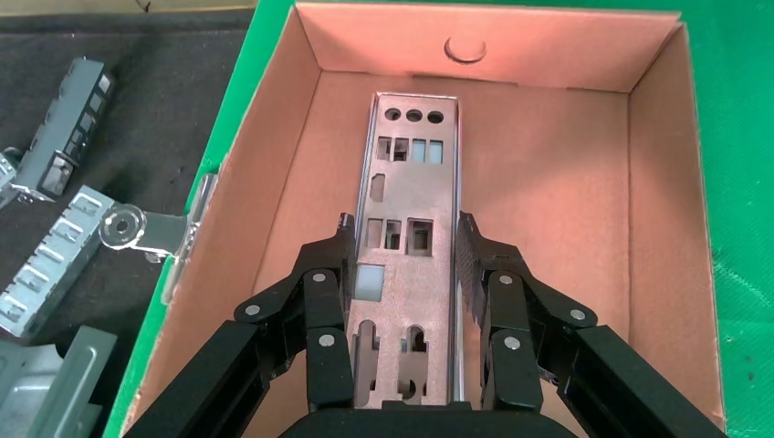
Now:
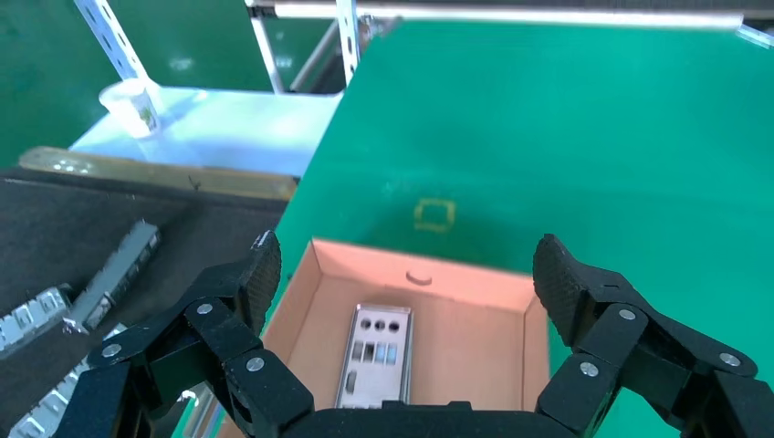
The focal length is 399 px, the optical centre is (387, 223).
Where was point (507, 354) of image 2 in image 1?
[607, 148]
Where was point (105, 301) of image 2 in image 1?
[60, 161]
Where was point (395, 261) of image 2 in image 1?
[428, 20]
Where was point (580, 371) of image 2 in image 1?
on the gripper
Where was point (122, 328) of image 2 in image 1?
[88, 188]
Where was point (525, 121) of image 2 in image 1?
out of view
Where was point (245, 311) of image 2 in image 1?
on the gripper
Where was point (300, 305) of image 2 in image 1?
[291, 112]
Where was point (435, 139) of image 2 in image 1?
out of view
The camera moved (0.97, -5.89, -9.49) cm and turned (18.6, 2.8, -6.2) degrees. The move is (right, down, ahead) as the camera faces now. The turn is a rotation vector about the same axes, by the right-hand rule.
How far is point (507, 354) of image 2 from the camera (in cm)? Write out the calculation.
Same point in image 1: (607, 148)
Lens distortion: small
With the camera's turn undone = (607, 148) rotated by (-18.6, -2.8, 6.2) degrees = (582, 301)
Shift in x = 582 - 507 = 75 px
Pixels from centre = 582 - 387 = 195 px
Depth = (focal length × move right - pixels from centre × move ahead) / shift = (399 × 0.97 - 195 × (-9.49)) / 75 = (387.03 - (-1850.55)) / 75 = 2237.58 / 75 = 29.8 cm
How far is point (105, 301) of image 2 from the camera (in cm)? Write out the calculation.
Same point in image 1: (60, 161)
Lens distortion: small
With the camera's turn undone = (60, 161) rotated by (-18.6, -2.8, 6.2) degrees = (32, 254)
Shift in x = 32 - 105 = -73 px
Pixels from centre = 32 - 387 = -355 px
Depth = (focal length × move right - pixels from centre × move ahead) / shift = (399 × 0.97 - (-355) × (-9.49)) / (-73) = (387.03 - 3368.95) / (-73) = -2981.92 / (-73) = 40.8 cm
